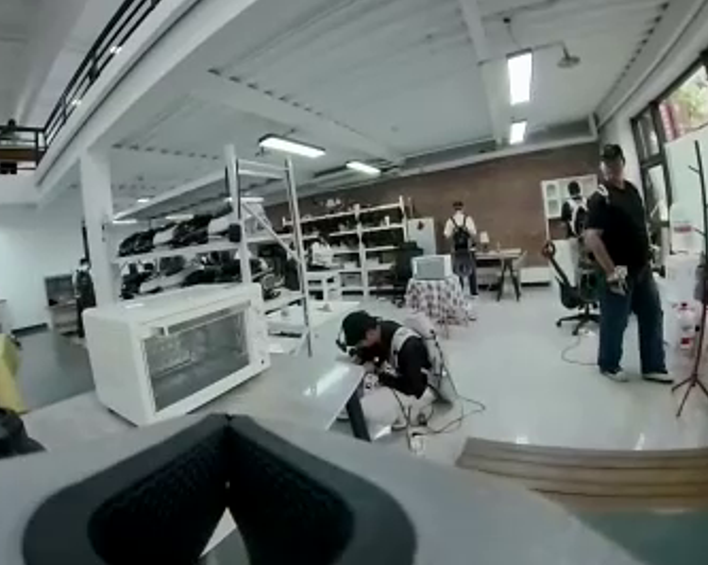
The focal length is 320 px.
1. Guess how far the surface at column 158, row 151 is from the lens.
Its depth is about 3.470m.
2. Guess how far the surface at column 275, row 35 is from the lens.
Its depth is about 1.907m.
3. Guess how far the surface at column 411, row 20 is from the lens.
Its depth is about 2.056m.
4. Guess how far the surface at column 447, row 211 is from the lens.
Its depth is about 5.928m.
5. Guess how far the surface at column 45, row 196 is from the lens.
Its depth is about 3.196m.
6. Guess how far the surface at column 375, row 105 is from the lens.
Its depth is about 3.592m.
